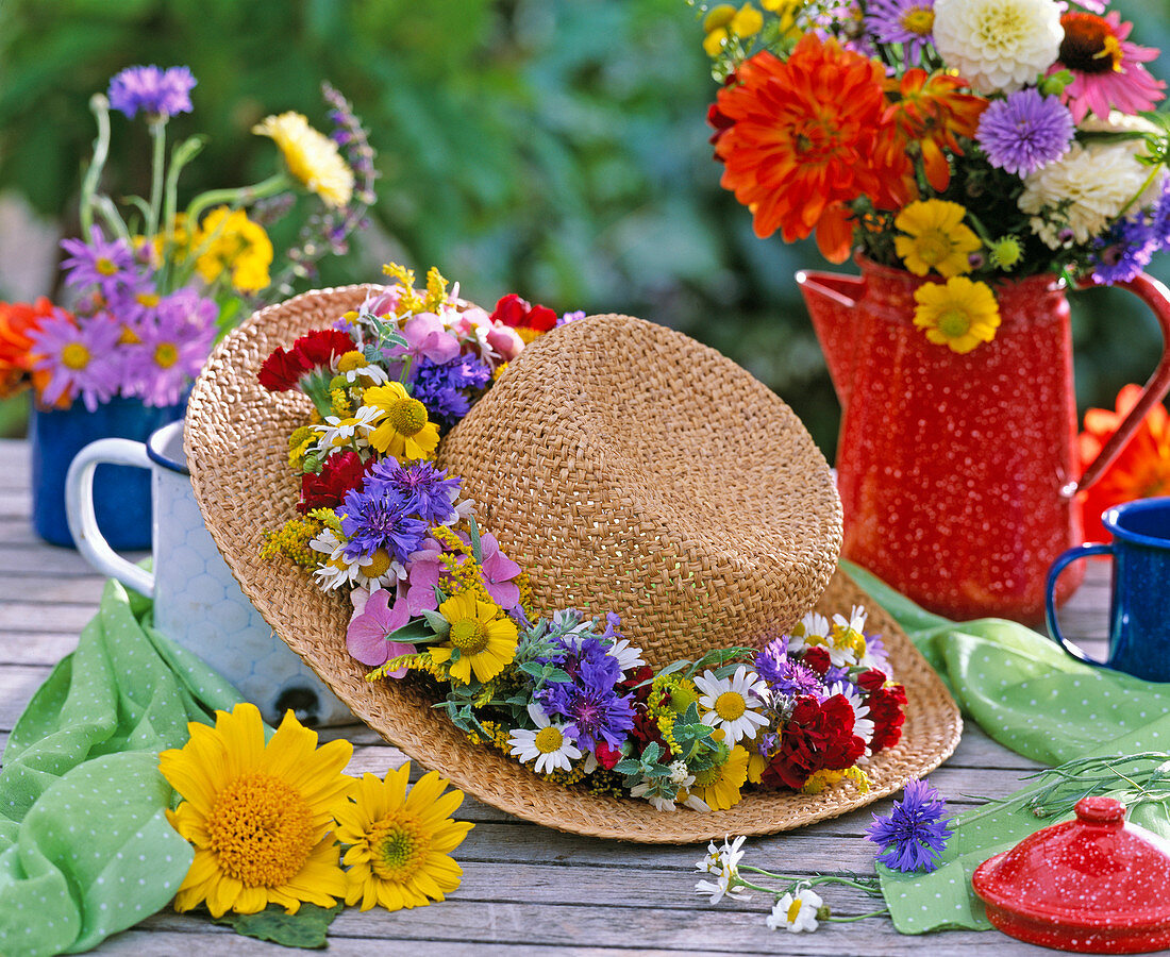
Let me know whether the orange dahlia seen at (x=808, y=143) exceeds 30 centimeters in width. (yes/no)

No

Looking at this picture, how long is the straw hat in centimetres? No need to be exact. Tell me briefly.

I'd put the straw hat at 37 centimeters.

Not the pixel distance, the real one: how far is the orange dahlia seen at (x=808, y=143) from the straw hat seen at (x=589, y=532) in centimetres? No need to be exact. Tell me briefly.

My estimate is 24 centimeters.

